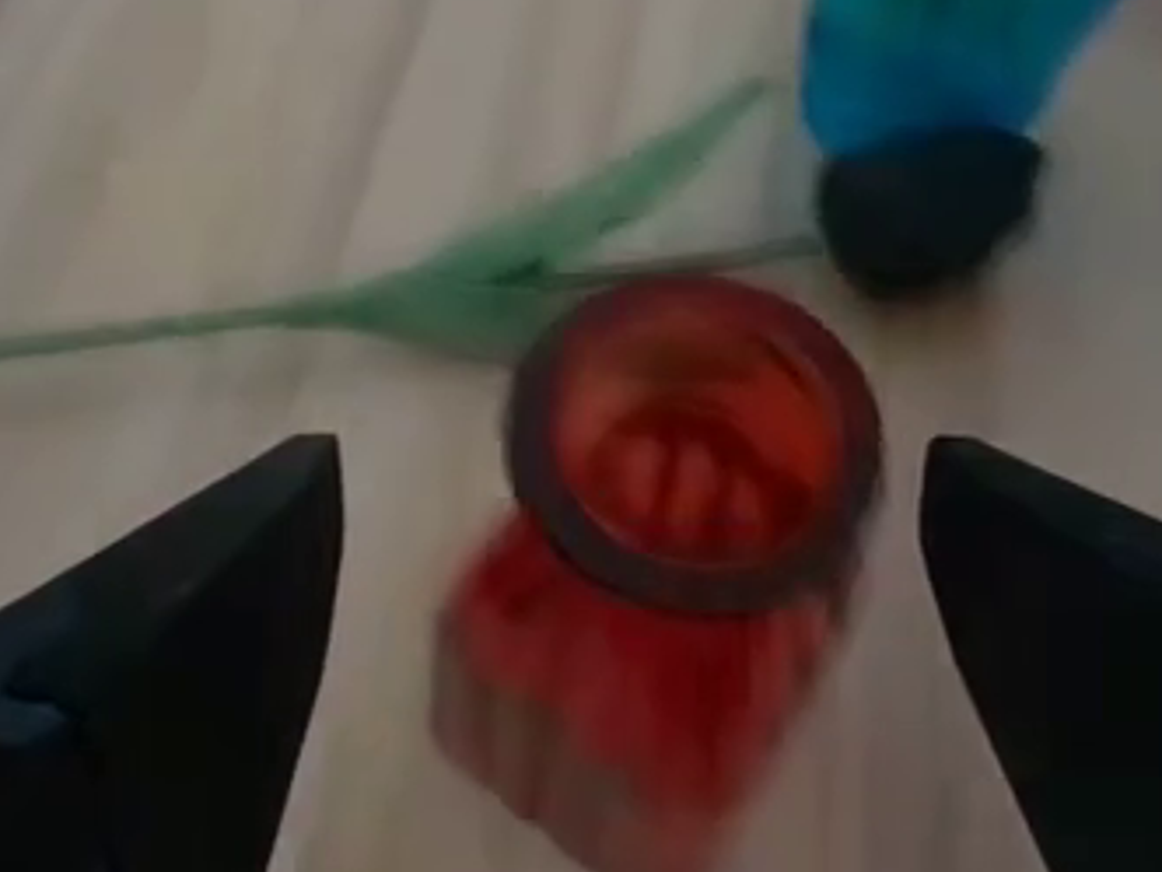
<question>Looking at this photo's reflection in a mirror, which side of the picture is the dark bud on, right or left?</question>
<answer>Left</answer>
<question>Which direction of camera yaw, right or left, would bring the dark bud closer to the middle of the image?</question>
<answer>Right</answer>
